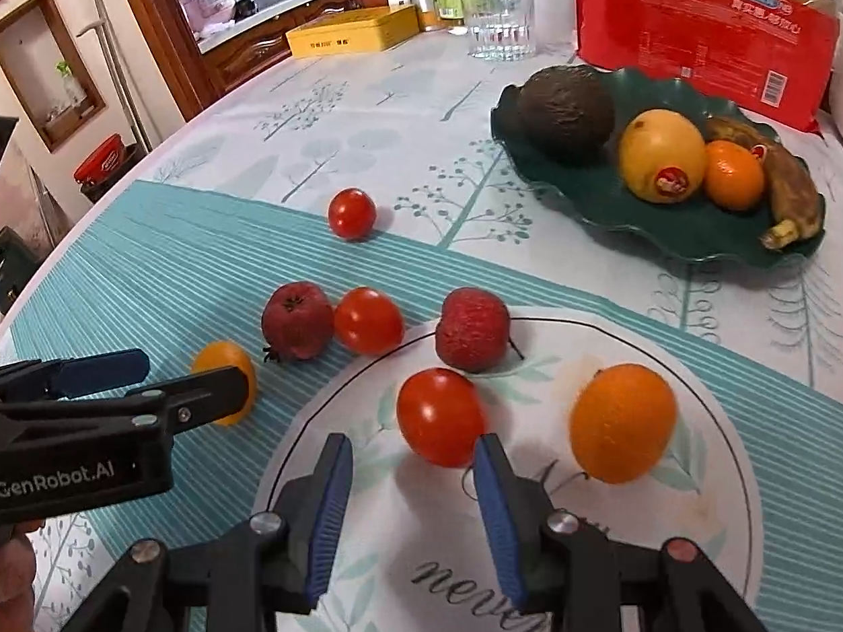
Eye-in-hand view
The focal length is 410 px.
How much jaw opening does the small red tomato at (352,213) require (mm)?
26 mm
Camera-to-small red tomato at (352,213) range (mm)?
212 mm
